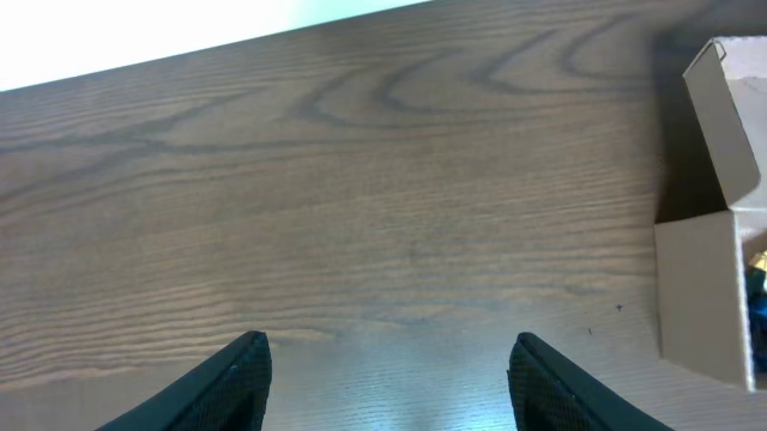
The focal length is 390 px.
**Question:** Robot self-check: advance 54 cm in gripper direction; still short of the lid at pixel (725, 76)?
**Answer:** No.

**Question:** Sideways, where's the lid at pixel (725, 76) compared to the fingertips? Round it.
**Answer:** Close to 28 cm to the right.

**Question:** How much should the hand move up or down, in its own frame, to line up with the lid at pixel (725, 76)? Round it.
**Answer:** Move 4 cm up.

